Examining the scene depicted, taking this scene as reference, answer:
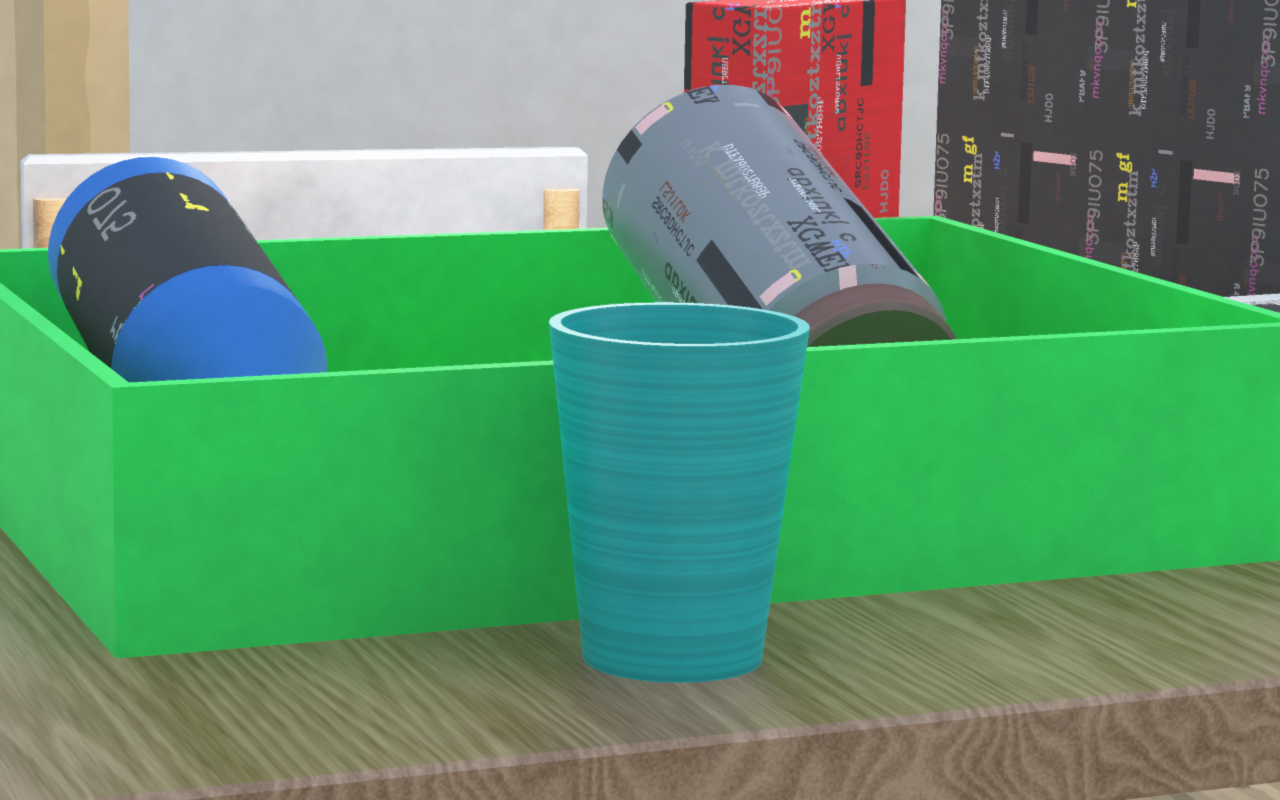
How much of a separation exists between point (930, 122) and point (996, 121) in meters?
2.753

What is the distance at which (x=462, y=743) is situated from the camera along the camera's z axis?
0.801 m

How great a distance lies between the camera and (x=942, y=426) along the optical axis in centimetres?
95.5

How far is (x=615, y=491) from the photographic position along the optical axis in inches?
33.37

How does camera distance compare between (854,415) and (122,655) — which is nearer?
(122,655)

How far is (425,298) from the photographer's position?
1157 millimetres

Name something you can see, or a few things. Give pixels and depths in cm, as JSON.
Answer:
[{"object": "bottle", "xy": [174, 279], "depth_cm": 97.4}]

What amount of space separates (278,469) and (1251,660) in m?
0.275

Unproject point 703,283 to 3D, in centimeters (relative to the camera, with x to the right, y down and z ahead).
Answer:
(2.1, -3.8, 105.5)

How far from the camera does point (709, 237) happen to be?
1060 mm

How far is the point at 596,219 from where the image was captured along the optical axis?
4467 millimetres

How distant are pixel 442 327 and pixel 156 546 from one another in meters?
0.304

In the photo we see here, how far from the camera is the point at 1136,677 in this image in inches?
34.35

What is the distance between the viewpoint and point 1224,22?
137.9 centimetres

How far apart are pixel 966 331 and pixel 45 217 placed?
1.230 metres

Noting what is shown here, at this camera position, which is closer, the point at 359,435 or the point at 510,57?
the point at 359,435

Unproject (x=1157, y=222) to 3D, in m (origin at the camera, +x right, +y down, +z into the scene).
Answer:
(0.228, -0.078, 1.415)

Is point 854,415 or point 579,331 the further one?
point 854,415
